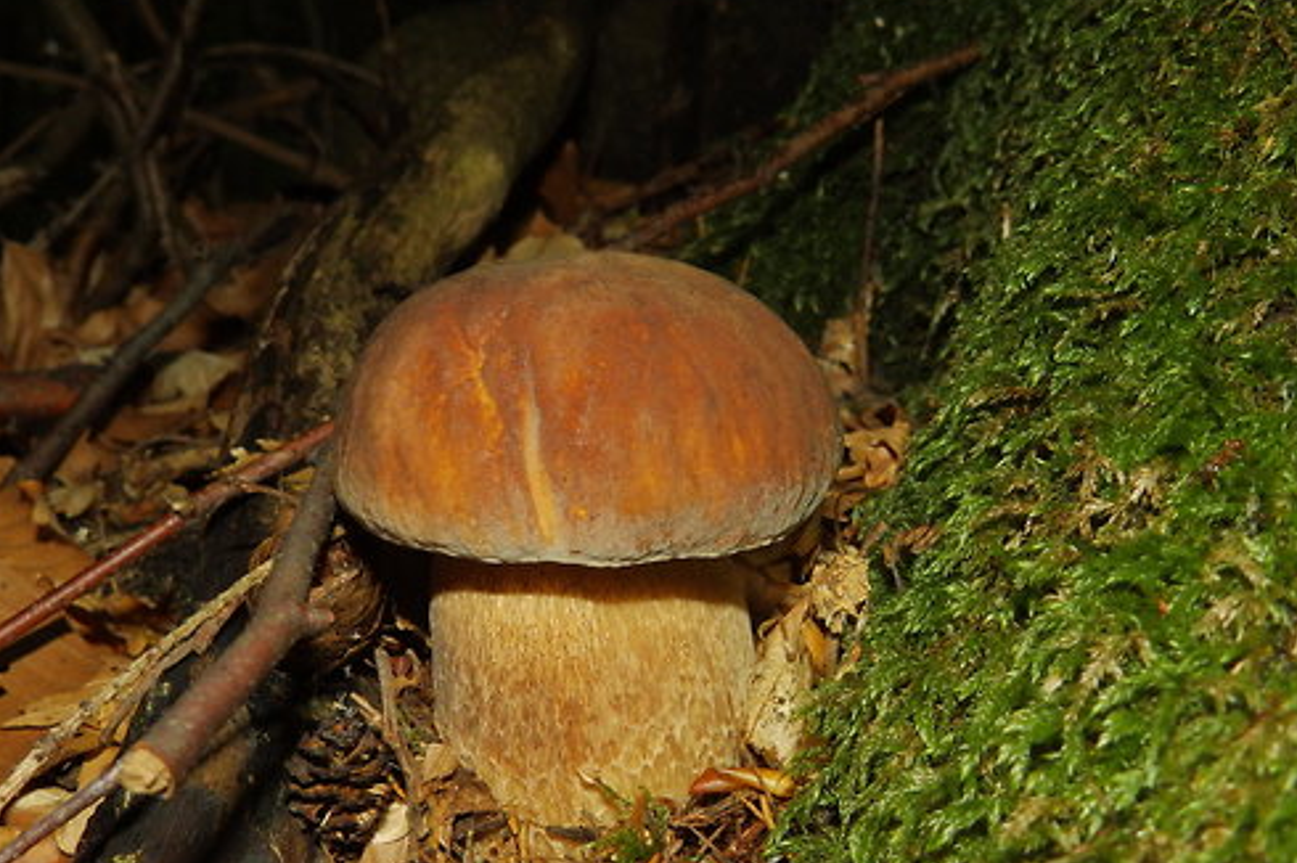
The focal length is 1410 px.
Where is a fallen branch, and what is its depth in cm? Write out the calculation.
Position in the image: (800, 146)
Opposite edges: (615, 247), (978, 46)
Size in the image = sqrt((978 - 615)^2 + (247 - 46)^2) = 415 px
Real size: about 10.1 cm
Distance from the camera = focal length * real size / size in the image = 1410 * 10.1 / 415 = 34.3 cm
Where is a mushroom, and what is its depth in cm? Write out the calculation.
Position in the image: (586, 512)
Opposite edges: (581, 258), (591, 814)
Size in the image = sqrt((591 - 581)^2 + (814 - 258)^2) = 556 px
Real size: about 9.5 cm
Distance from the camera = focal length * real size / size in the image = 1410 * 9.5 / 556 = 24.1 cm
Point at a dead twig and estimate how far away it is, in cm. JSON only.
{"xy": [86, 716], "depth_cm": 23.8}
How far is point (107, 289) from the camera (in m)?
0.48
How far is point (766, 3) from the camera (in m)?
0.47
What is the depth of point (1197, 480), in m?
0.21
